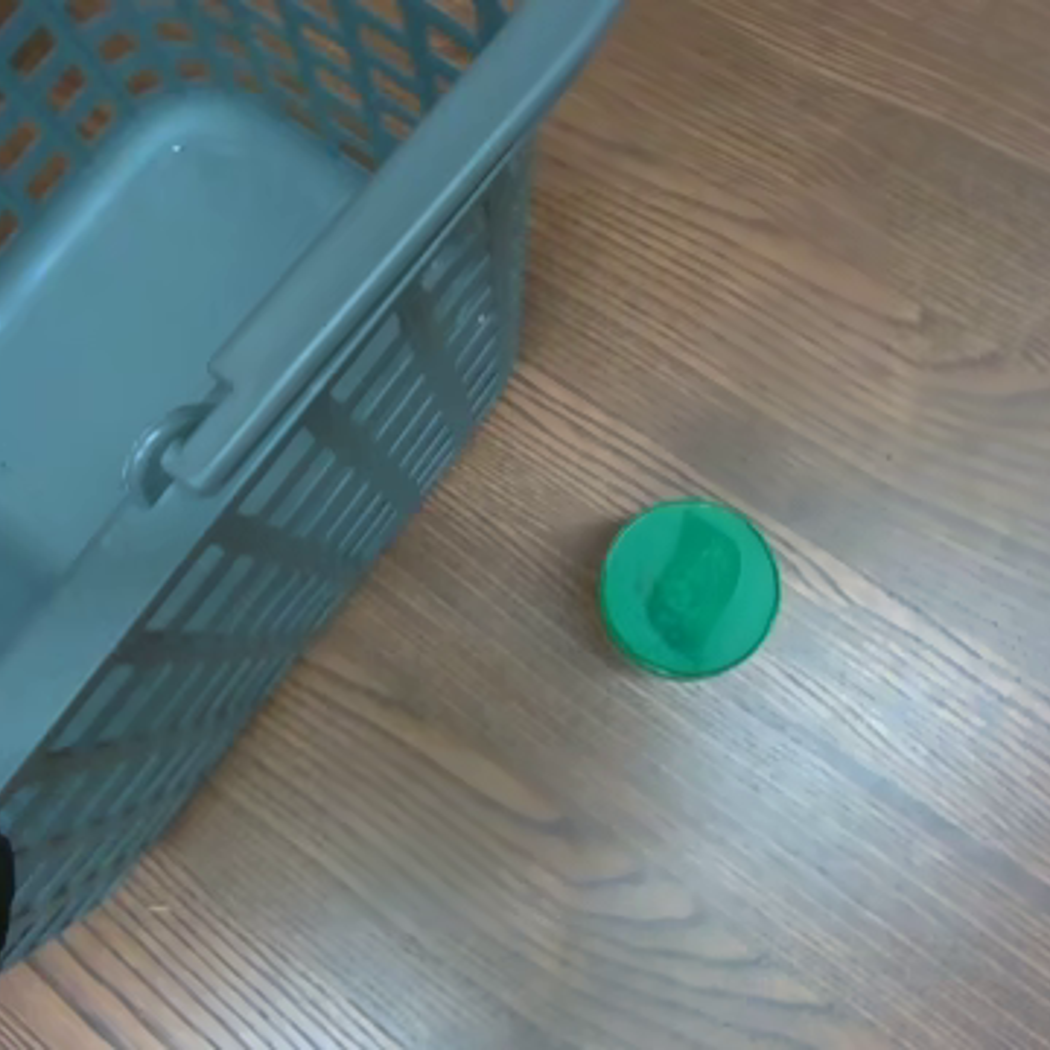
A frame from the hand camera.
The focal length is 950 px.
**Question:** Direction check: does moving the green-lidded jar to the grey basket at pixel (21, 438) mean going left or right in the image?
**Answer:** left

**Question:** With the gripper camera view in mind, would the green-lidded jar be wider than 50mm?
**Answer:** Yes.

